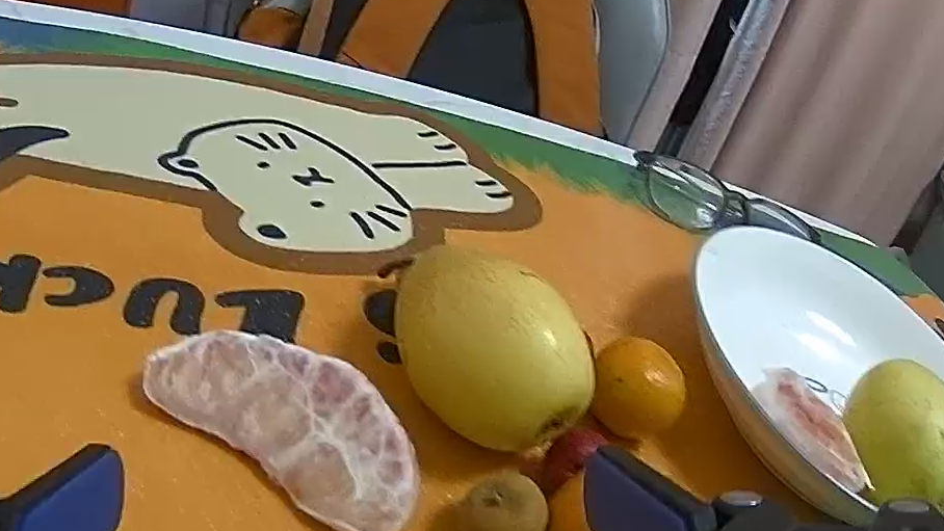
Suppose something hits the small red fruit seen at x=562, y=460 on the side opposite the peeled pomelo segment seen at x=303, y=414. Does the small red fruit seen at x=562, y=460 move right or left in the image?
left

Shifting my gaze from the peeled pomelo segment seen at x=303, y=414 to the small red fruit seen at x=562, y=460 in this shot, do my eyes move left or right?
right

